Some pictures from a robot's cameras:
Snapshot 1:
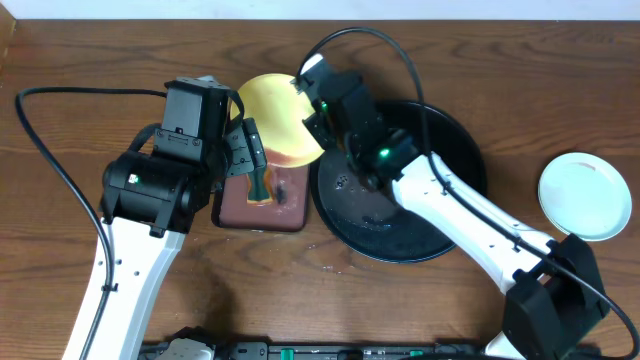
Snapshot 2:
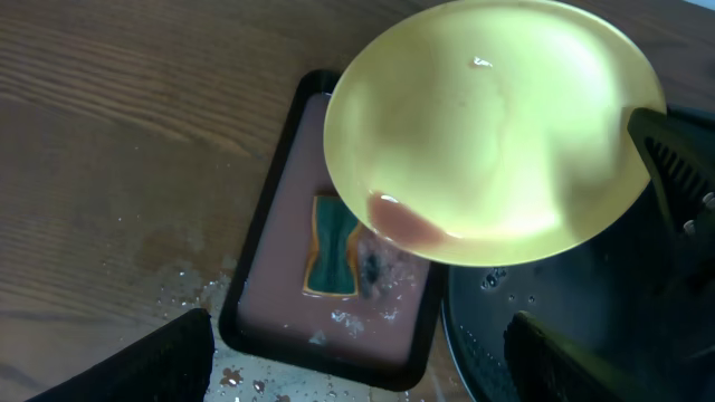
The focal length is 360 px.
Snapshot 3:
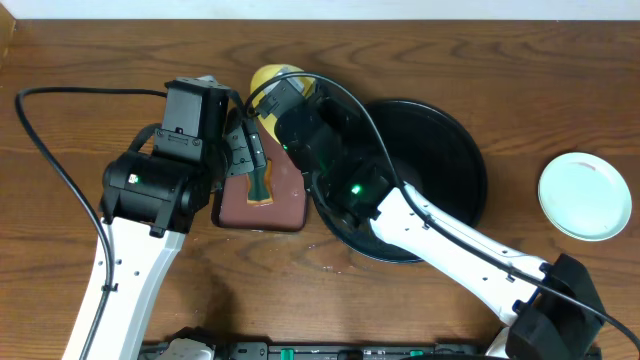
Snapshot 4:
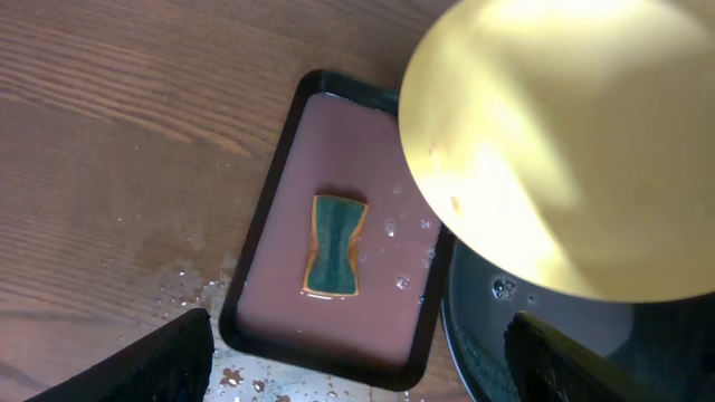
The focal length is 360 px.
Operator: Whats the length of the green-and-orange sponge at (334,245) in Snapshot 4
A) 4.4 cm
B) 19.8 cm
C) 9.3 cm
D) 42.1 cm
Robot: C
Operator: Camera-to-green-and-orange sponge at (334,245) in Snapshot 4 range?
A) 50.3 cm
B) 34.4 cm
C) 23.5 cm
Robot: B
